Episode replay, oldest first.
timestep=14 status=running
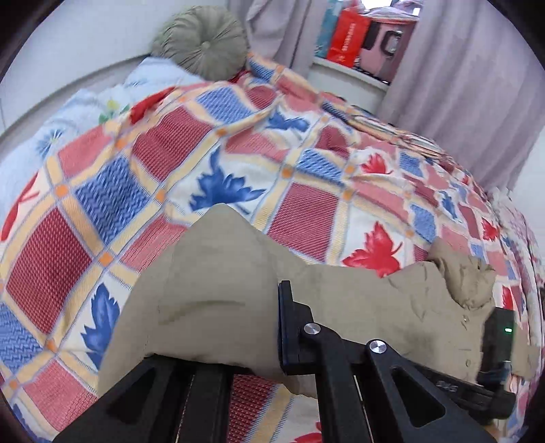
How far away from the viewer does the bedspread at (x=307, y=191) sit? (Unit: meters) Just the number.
0.366
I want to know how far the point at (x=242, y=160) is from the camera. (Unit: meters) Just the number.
0.368
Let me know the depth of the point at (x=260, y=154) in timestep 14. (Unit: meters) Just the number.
0.384
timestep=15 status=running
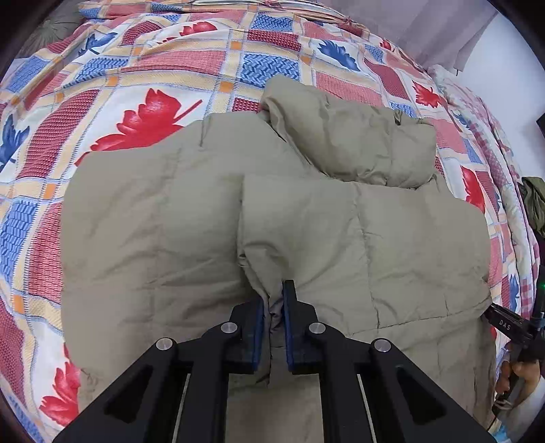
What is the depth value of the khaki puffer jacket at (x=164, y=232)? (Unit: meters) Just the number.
0.118
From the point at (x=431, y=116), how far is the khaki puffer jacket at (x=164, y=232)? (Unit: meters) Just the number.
0.576
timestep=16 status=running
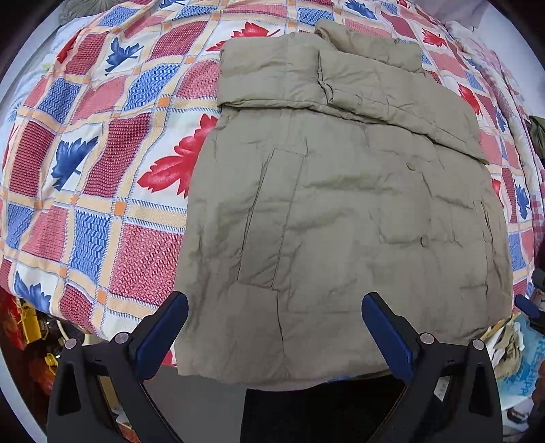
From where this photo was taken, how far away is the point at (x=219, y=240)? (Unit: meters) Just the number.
0.205
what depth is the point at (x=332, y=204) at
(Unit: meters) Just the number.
0.215
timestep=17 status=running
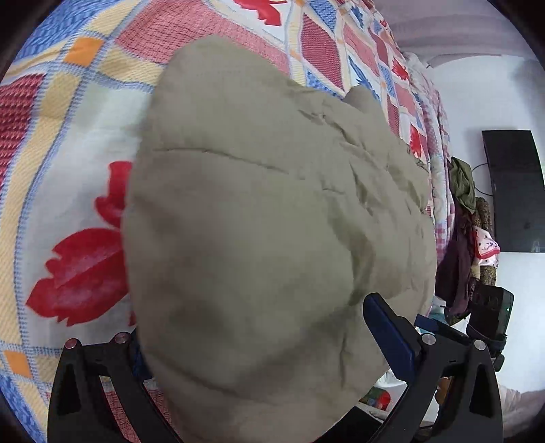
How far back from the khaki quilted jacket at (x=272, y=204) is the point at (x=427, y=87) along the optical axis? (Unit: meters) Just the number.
0.616
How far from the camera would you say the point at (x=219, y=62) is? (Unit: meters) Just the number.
0.078
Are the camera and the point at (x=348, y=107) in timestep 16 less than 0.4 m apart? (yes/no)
yes
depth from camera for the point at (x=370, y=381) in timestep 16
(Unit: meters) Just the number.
0.249
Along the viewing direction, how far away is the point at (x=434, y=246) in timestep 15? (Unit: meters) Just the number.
0.180
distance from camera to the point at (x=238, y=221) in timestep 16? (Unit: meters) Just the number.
0.209
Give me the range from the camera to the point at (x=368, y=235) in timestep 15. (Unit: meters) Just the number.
0.162
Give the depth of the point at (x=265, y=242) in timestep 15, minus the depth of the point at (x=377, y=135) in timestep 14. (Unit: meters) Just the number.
-0.463
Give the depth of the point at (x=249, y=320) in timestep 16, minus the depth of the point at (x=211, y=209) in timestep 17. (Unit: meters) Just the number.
0.120
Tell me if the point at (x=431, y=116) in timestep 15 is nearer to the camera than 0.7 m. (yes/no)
yes
